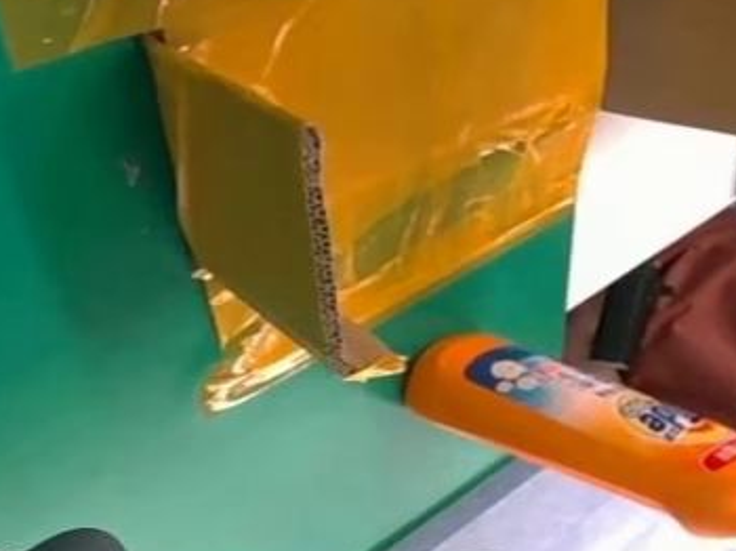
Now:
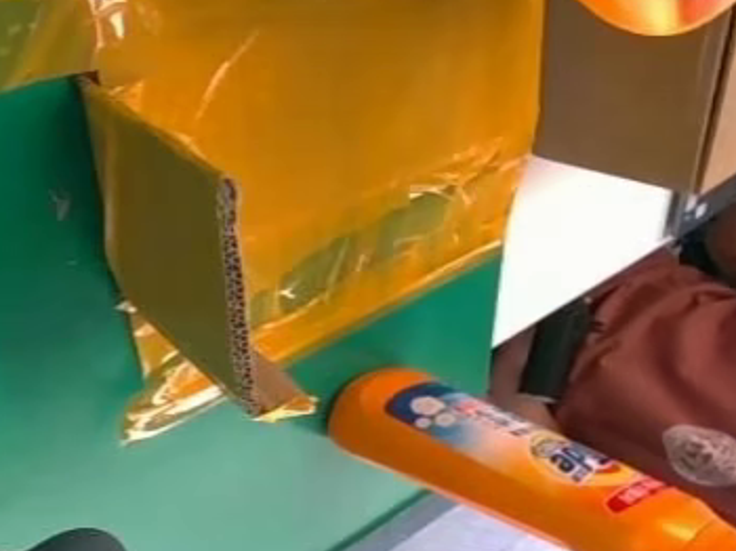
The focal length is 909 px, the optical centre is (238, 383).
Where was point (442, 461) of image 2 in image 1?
[526, 425]
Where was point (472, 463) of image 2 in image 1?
[557, 426]
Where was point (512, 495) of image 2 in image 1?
[601, 456]
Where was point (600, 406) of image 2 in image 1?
[675, 372]
